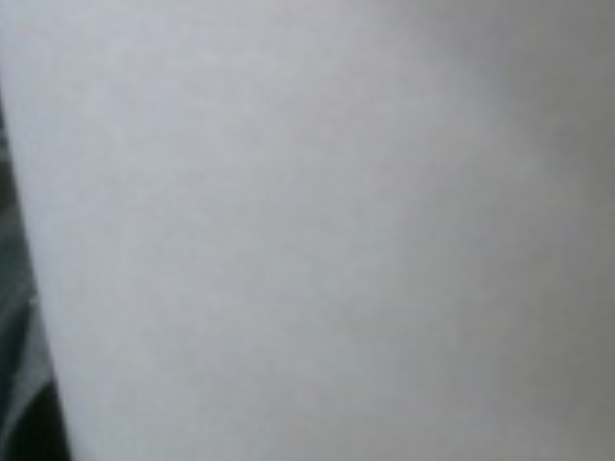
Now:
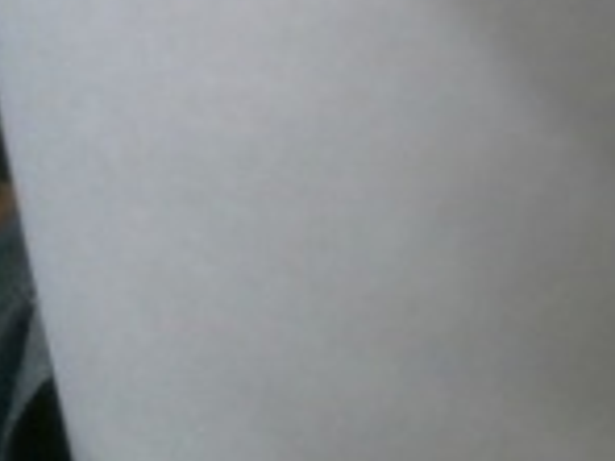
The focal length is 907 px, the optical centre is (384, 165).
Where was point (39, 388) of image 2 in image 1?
on the gripper
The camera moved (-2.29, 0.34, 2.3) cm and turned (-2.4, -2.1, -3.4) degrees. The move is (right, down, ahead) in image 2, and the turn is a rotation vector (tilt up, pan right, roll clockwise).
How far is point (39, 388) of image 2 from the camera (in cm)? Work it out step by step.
Same point in image 1: it moves with the camera, so can't triangulate
Depth ≈ 7.0 cm
